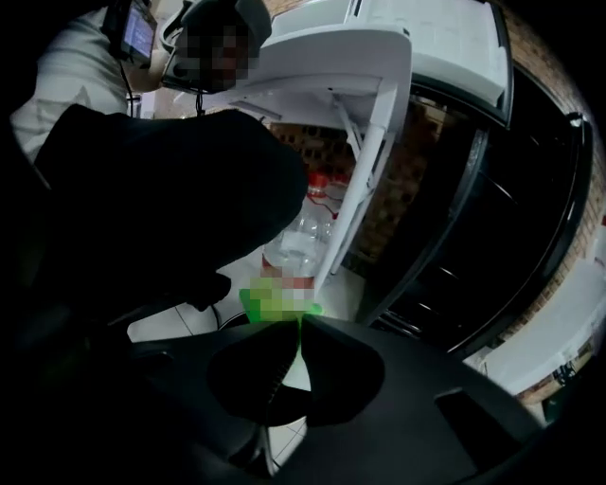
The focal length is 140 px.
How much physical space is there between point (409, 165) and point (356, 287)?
0.659 m

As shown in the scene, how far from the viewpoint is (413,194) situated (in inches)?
21.22

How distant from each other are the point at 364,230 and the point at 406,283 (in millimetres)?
442

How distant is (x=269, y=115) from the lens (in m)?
0.555

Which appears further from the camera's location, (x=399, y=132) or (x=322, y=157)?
(x=322, y=157)

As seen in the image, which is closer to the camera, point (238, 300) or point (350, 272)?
point (238, 300)

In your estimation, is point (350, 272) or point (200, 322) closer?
point (200, 322)

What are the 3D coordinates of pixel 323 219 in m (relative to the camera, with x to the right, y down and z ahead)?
(0.056, -0.059, 0.362)

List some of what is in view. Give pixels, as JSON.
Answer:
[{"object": "green label", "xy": [279, 298]}, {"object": "open fridge", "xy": [492, 238]}]

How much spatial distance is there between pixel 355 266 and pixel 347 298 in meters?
0.227

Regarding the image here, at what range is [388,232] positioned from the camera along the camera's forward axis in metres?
0.662

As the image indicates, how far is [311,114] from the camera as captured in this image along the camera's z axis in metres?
0.458

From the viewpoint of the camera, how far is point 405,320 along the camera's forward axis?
1.409 feet

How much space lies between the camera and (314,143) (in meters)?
0.702

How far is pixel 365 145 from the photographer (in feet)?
0.697

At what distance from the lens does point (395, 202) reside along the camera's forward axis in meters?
0.598

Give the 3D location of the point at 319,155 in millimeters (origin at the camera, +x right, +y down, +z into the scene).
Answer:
(99, -474, 716)

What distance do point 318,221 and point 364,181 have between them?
0.508 feet
